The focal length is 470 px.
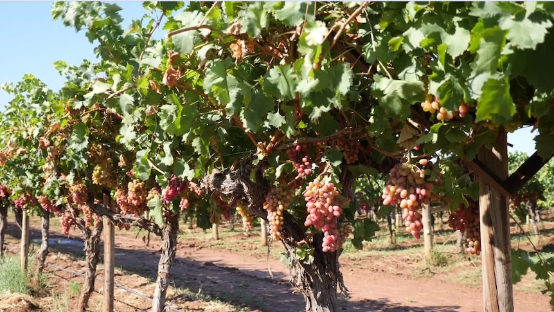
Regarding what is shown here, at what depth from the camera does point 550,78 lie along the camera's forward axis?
1279mm

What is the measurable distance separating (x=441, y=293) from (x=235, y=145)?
954 centimetres

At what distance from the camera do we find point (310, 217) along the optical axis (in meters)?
2.37

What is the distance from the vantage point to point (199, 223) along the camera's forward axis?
510 cm

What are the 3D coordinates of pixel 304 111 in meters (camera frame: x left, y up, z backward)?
(-0.14, 0.22, -2.26)

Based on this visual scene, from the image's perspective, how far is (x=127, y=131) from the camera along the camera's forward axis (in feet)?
11.4

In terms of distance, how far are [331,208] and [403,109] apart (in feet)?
2.52

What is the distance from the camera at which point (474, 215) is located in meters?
2.40

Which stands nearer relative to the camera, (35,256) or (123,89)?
(123,89)

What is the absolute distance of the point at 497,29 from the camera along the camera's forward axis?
1.15 m

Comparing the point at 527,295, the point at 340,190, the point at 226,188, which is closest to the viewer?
the point at 340,190

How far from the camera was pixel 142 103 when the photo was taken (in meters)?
3.01

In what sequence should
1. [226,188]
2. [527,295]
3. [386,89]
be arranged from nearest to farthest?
[386,89]
[226,188]
[527,295]

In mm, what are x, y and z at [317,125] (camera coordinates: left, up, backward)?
(-214, 164, -2477)

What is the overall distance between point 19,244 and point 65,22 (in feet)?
67.9

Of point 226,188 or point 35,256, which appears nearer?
point 226,188

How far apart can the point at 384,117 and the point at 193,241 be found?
21295 mm

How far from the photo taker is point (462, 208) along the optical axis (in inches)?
95.2

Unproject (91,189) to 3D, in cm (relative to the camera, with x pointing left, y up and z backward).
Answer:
(285, -51, -716)

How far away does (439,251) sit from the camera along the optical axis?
1463 centimetres

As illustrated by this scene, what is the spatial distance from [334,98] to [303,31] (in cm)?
28

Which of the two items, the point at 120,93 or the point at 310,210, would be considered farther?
the point at 120,93

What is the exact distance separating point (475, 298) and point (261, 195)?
365 inches
